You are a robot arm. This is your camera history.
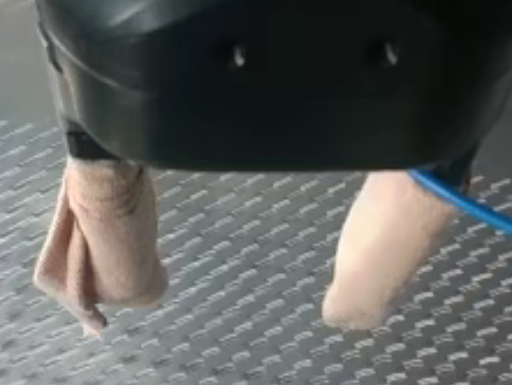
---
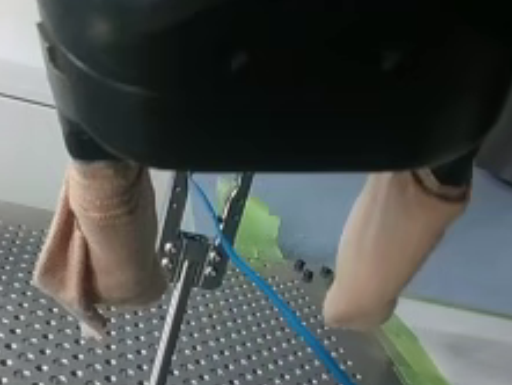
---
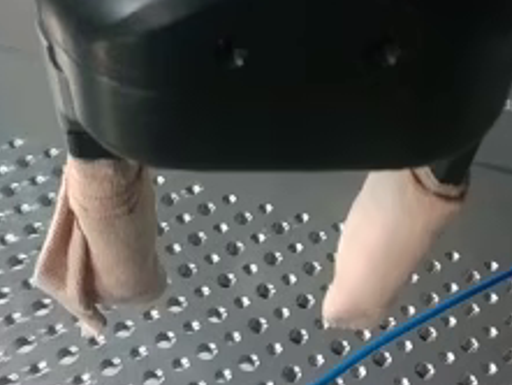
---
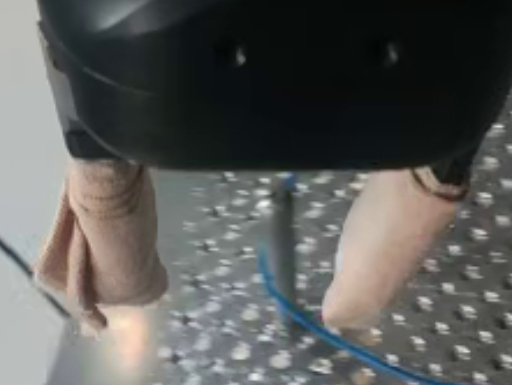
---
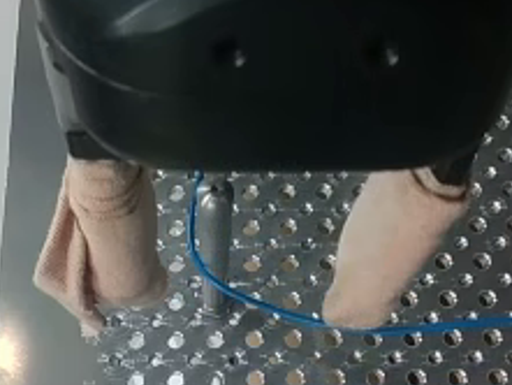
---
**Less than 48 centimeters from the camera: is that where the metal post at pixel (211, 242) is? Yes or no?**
yes

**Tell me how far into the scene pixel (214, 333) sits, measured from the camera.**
35.4 centimeters

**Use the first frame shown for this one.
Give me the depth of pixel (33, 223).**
49.4 centimeters

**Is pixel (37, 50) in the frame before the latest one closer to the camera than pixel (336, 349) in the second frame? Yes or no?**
yes

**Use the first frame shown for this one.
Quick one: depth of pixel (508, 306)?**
48.4 centimeters

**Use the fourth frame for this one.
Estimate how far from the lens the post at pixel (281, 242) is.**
36.3 centimeters

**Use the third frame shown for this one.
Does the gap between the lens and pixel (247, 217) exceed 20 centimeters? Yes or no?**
yes

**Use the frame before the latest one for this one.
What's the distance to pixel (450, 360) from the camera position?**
33.4 centimeters

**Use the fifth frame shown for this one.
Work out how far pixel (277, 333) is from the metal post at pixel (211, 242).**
12.3 centimeters

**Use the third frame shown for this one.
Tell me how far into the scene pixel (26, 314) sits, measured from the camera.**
31.7 centimeters

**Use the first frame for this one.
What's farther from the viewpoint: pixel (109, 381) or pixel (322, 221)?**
pixel (322, 221)

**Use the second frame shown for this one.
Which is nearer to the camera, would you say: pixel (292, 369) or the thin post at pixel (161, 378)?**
the thin post at pixel (161, 378)

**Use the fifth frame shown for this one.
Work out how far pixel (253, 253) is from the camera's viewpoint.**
37.0 centimeters

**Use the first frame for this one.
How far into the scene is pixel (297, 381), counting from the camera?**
44.7 centimeters

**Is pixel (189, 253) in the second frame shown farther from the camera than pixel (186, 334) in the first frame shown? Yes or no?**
no

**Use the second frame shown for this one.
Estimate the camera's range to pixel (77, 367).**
40.5 centimeters

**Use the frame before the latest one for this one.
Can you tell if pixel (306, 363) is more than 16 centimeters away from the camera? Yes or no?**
yes

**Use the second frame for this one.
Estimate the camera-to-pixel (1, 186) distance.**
109.1 centimeters

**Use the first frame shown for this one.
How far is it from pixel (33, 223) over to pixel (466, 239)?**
30.8 centimeters

